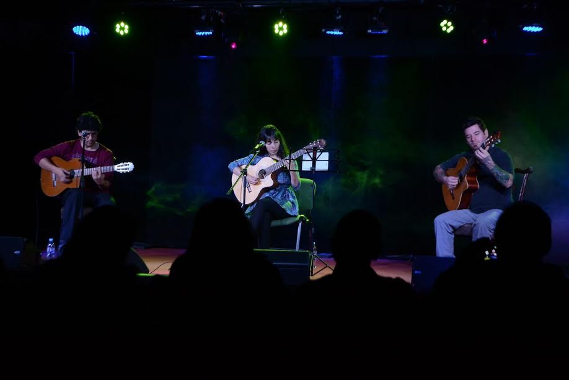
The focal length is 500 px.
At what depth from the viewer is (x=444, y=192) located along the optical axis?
18.0ft

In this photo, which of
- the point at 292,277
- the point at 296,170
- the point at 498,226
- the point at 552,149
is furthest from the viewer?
the point at 552,149

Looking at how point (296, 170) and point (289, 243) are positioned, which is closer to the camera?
point (296, 170)

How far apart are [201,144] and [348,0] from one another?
9.47 ft

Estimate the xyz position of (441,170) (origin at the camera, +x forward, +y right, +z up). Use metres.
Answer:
(5.40, 1.69, 0.21)

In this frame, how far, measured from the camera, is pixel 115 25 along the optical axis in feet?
23.3

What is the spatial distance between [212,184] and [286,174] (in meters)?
2.09

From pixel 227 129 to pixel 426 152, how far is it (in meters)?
2.83

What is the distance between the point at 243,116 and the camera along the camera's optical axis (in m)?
7.27

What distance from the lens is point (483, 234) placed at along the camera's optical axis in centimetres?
468

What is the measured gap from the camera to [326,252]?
23.6 ft

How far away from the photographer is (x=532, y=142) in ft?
21.9

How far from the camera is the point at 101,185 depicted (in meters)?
5.70

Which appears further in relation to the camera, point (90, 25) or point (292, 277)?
point (90, 25)

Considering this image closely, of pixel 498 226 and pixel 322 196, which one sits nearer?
pixel 498 226

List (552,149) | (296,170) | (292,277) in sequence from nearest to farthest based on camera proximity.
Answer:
(292,277)
(296,170)
(552,149)

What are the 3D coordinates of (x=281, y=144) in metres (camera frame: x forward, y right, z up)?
(5.68, -0.04, 0.51)

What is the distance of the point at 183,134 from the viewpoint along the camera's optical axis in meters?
7.45

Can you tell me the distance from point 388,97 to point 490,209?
2.62m

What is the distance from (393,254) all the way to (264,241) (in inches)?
93.0

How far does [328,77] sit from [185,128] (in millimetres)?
2236

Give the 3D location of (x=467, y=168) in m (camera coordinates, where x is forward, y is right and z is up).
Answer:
(5.01, 1.83, 0.22)

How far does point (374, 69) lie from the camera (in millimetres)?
6973
